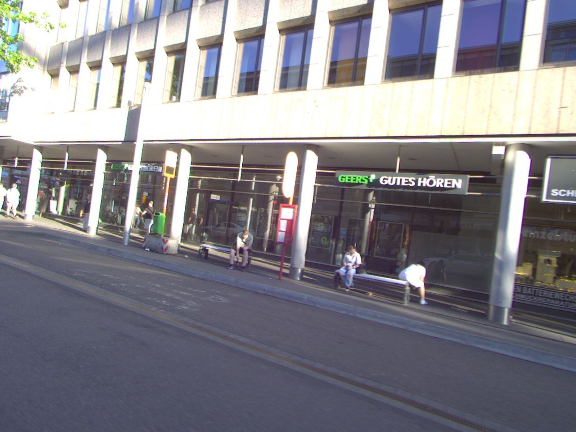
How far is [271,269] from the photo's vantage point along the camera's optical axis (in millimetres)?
11855

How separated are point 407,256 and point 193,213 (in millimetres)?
12488

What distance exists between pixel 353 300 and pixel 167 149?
980cm

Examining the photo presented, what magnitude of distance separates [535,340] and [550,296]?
436cm

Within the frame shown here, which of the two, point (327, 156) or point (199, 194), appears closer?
point (327, 156)

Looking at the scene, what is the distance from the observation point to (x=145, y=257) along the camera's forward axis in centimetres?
1024

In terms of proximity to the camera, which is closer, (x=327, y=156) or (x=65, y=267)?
(x=65, y=267)

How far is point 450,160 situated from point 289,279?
219 inches

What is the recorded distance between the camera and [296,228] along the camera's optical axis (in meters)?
10.2

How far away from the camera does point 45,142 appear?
675 inches

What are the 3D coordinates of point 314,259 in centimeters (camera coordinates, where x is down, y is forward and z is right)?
(182, 1549, 113)

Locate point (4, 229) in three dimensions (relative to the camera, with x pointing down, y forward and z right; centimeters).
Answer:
(50, 1325, -1089)

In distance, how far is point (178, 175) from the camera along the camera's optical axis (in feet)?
50.2

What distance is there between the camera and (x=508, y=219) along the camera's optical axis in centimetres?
797

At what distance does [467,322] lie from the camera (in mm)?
7484

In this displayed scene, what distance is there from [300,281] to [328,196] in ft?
21.9

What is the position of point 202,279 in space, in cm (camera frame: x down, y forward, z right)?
(158, 901, -219)

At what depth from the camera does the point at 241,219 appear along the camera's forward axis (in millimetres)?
15580

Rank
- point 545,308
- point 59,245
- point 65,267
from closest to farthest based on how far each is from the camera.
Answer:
point 65,267 < point 545,308 < point 59,245

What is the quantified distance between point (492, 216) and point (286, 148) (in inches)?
306

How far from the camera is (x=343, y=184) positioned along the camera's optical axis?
9907mm

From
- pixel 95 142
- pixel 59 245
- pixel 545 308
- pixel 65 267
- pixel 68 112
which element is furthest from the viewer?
pixel 68 112

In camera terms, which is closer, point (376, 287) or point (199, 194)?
point (376, 287)
